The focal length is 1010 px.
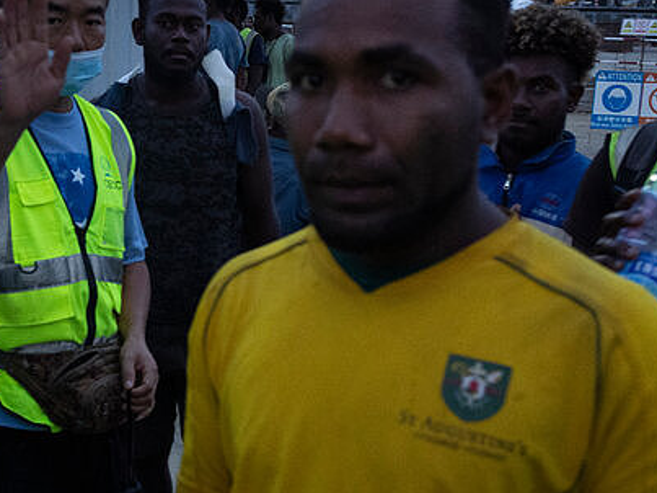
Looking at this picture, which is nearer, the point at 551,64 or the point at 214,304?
the point at 214,304

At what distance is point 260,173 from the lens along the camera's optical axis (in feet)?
13.0

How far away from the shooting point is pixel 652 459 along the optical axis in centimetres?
135

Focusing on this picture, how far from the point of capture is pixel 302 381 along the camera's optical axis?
4.73ft

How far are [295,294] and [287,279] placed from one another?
0.15 feet

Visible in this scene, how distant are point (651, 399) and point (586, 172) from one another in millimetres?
2347

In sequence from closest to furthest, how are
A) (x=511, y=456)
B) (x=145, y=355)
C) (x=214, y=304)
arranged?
1. (x=511, y=456)
2. (x=214, y=304)
3. (x=145, y=355)

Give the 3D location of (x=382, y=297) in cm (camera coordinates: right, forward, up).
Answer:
(7, 145, -7)

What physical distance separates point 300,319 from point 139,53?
7022 millimetres

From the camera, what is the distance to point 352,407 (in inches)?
54.8

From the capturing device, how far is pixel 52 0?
113 inches

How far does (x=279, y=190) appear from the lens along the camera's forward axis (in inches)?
189

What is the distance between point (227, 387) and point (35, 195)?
135 cm

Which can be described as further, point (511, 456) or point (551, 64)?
point (551, 64)

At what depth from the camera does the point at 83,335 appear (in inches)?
108

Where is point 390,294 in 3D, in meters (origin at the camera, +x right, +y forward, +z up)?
(0.08, 1.45, -0.07)

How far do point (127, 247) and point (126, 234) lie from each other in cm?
4

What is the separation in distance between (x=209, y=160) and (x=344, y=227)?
2.43m

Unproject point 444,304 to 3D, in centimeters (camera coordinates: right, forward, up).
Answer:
(15, 142, -8)

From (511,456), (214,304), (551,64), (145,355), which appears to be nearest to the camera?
(511,456)

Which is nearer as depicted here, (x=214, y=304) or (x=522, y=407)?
(x=522, y=407)

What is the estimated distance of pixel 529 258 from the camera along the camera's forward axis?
1.46 m

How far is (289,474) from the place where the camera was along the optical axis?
56.1 inches
